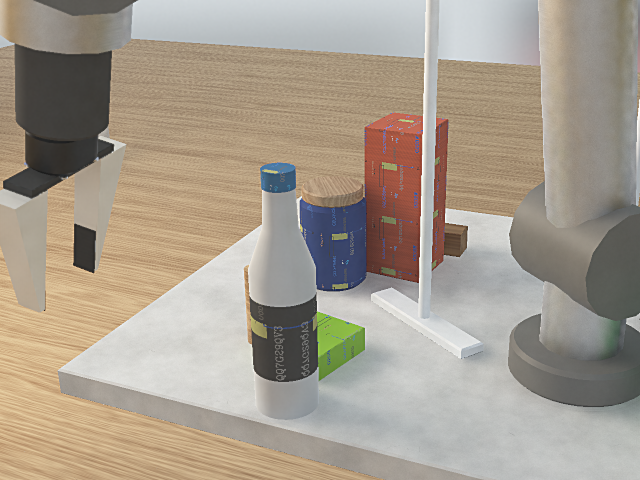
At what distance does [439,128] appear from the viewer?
3.428ft

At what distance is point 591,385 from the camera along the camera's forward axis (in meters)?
0.810

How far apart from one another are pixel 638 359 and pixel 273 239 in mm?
362

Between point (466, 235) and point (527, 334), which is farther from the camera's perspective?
point (466, 235)

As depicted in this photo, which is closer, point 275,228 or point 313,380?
point 275,228

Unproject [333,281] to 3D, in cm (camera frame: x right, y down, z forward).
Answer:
(1.6, 4.9, 104.8)

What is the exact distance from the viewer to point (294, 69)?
17.575 feet

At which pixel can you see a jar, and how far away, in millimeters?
[335, 230], 1024 millimeters

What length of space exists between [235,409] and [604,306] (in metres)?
0.347

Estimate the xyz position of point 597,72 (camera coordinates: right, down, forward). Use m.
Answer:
(0.224, -0.135, 0.719)

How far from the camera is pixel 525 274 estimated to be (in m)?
1.094

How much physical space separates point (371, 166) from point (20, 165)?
115.80 inches

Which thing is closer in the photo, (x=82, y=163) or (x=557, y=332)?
(x=82, y=163)

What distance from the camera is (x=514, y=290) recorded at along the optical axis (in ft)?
3.454

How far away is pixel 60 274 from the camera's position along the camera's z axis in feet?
8.749

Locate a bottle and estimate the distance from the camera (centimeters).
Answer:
[283, 304], 76.9 centimeters

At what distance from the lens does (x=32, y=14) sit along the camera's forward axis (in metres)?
0.496

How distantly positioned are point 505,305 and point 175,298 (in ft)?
1.258

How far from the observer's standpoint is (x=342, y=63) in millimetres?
5494
